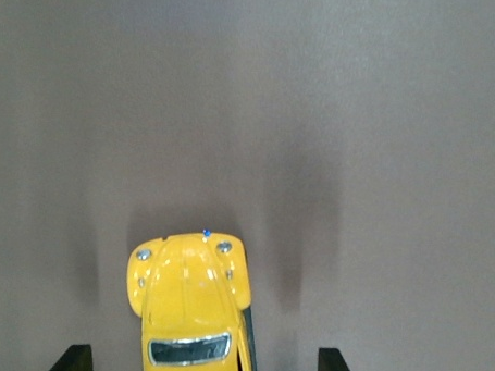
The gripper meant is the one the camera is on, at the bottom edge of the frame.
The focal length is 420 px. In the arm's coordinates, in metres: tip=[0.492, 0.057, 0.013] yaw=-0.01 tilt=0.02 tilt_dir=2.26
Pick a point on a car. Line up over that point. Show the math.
Car: pixel (197, 362)
Spot straight below the gripper: (208, 359)
Gap right in the image ≈ -0.002 m
Gap up in the image ≈ 0.008 m
Image right, in the arm's axes = (cos(yaw), sin(yaw)) = (cos(-0.01), sin(-0.01)) = (1.000, -0.010)
Image up, in the arm's axes = (-sin(yaw), cos(yaw)) = (0.010, 1.000)
Move = gap right × image right + gap up × image up = -0.002 × (1.000, -0.010) + 0.008 × (0.010, 1.000) = (-0.002, 0.008) m
Target = tip + move = (0.492, 0.057) + (-0.002, 0.008) = (0.490, 0.065) m
Length of the move = √((-0.002)² + 0.008²) = 0.008 m
Lined up to begin with (within 0.02 m)? 0.008 < 0.02, so yes
